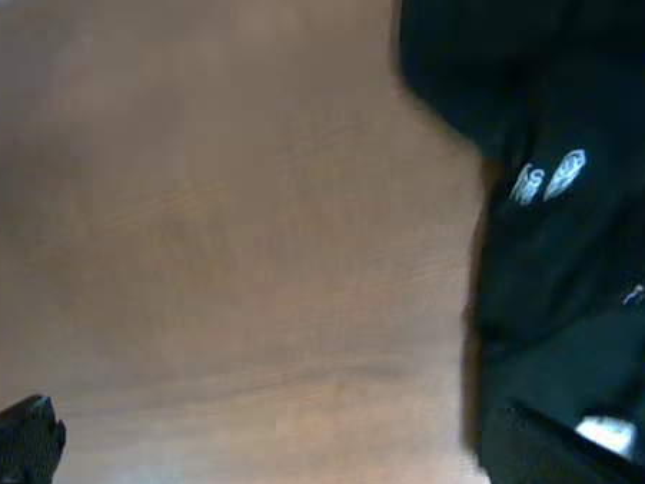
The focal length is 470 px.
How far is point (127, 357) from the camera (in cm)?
40.5
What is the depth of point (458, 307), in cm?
33.6
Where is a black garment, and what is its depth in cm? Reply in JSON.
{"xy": [559, 75], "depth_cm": 29.3}
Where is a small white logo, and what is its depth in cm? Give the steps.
Location: (567, 173)
Endpoints: (550, 198), (581, 150)
Size in the image = √((581 − 550)² + (198 − 150)²) = 57 px
Physical size ≈ 3.4 cm
Depth = focal length × physical size ÷ size in the image = 470 × 3.4 ÷ 57 = 28.0 cm
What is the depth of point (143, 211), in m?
0.399
